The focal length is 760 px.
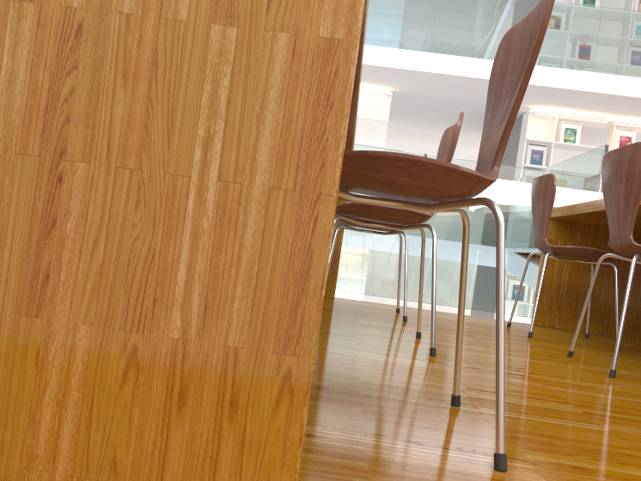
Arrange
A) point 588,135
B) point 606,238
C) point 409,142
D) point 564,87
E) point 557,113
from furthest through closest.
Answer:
1. point 409,142
2. point 588,135
3. point 557,113
4. point 564,87
5. point 606,238

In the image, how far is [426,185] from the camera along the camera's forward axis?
42.8 inches

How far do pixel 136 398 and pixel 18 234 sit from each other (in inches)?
7.5

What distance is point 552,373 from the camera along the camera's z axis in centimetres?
213

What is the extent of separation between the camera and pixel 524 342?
294cm

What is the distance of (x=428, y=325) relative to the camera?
3055 mm

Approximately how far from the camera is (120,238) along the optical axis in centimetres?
70

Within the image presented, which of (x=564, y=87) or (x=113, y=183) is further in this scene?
(x=564, y=87)

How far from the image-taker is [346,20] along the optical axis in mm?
699

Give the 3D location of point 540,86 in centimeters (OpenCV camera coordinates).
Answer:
(244, -171, 861)

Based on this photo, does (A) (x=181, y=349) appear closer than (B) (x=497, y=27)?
Yes

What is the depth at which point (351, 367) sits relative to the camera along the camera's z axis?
1.72m

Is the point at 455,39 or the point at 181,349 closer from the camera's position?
the point at 181,349

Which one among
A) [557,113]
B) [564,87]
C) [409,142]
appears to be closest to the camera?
[564,87]

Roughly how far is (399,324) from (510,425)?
5.33 ft

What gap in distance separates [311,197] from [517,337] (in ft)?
8.52

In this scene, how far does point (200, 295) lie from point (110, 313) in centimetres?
9

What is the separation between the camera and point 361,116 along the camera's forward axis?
984 cm

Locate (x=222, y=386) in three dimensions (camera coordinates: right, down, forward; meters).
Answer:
(-0.09, 0.14, 0.70)

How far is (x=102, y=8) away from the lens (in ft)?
2.32

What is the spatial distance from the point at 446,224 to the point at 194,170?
11.1 feet

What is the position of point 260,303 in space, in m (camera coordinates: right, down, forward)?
(-0.06, 0.06, 0.70)

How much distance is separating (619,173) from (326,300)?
1.63 m
